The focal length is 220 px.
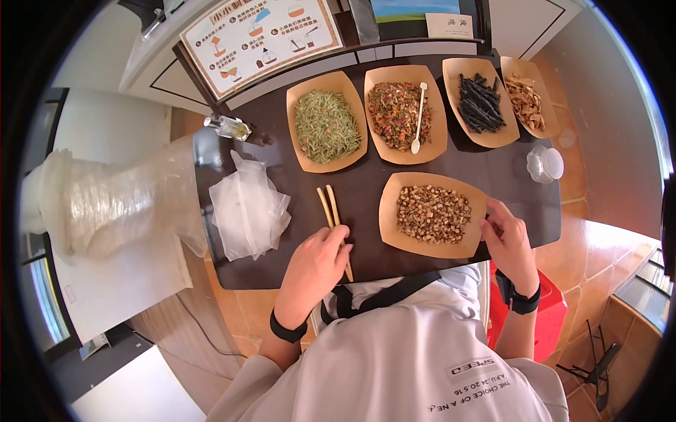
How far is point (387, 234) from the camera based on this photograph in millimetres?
329

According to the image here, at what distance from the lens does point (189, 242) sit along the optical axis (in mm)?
1190

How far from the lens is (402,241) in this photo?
0.33 meters

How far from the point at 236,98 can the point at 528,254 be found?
64.1 cm

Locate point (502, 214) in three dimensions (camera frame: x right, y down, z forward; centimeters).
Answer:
(22.1, -1.9, 25.1)

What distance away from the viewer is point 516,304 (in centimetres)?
22.8

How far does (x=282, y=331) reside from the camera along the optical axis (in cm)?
28.0

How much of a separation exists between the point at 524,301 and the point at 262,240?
0.43 metres

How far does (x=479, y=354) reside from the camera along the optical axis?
179mm

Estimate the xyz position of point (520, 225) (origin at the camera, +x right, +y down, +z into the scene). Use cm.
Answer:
(24.3, -0.3, 23.2)

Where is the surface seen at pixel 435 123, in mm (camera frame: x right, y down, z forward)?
(141, -168, 300)

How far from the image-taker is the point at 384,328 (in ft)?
0.86

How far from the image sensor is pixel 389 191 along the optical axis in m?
0.32

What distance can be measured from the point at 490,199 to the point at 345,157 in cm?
23.9

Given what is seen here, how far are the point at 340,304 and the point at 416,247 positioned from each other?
0.18 meters

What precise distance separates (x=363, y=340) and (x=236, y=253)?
27.6 cm

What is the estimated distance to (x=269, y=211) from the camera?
1.156 feet

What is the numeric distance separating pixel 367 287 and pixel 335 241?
0.446 feet
